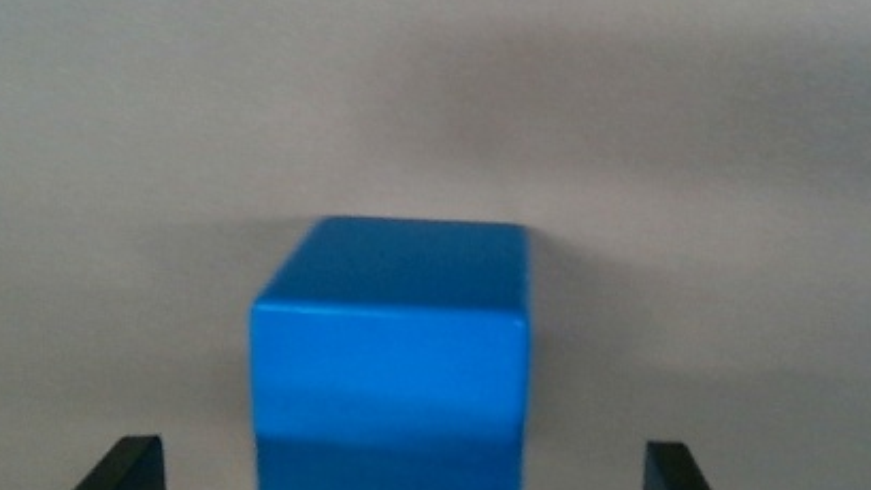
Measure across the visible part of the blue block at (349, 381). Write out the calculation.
True size ≈ 4.8 cm
Edge pixels: (251, 377), (526, 390)
Size in the image = sqrt((526 - 251)^2 + (390 - 377)^2) = 275 px
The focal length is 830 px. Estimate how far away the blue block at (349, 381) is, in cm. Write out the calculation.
Depth = focal length * true size / size in the image = 830 * 4.8 / 275 = 14.5 cm
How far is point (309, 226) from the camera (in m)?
0.186
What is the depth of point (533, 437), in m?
0.197
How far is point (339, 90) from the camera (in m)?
0.178
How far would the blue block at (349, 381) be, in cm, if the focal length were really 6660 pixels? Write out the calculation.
Depth = focal length * true size / size in the image = 6660 * 4.8 / 275 = 116.2 cm
